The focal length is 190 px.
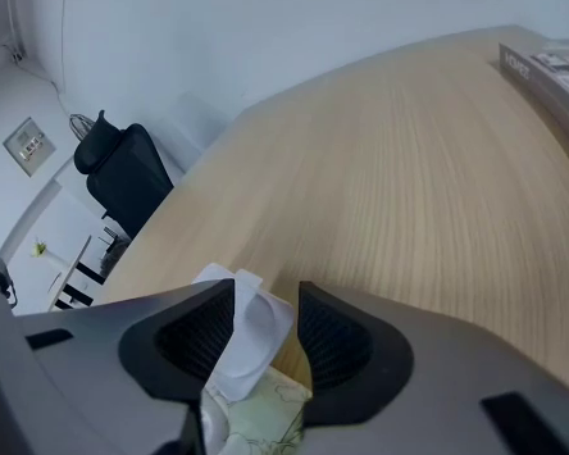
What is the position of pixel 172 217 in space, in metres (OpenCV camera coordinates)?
(-0.254, -0.016, 0.399)

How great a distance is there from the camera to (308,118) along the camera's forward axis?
343 mm

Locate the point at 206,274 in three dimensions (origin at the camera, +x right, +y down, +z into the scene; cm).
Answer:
(-8.7, 5.6, 21.1)

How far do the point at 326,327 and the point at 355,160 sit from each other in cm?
18.9

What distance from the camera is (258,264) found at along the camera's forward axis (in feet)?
0.656

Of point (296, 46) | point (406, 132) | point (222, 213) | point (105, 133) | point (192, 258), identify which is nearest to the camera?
point (406, 132)

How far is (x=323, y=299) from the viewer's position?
8.5cm

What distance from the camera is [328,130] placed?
0.279 meters

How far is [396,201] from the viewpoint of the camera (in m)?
0.158

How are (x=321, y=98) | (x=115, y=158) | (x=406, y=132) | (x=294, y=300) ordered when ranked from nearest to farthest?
(x=294, y=300) < (x=406, y=132) < (x=321, y=98) < (x=115, y=158)

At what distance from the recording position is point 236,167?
37.6cm

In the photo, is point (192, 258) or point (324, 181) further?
point (192, 258)

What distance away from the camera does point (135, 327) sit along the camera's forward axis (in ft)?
0.157

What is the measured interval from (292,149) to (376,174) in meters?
0.161

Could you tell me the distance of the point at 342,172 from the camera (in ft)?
0.698

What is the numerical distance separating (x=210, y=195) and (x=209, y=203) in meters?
0.026

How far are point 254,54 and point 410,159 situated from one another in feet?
2.229

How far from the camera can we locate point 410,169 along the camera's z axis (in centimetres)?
16.6

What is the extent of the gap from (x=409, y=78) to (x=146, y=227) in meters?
0.691

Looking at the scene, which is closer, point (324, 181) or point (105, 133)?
point (324, 181)

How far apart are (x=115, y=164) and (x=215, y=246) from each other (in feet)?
2.767

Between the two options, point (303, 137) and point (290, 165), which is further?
point (303, 137)

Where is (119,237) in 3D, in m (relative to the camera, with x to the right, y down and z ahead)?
(-2.121, 0.223, 2.045)
